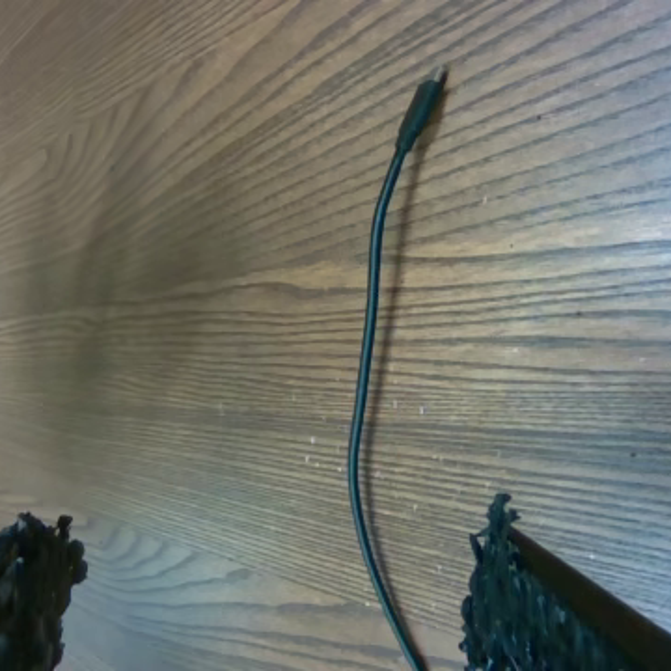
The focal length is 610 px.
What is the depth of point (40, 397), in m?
0.505
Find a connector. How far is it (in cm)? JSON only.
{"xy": [427, 94], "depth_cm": 22.4}
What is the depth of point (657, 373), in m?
0.191
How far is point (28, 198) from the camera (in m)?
0.479
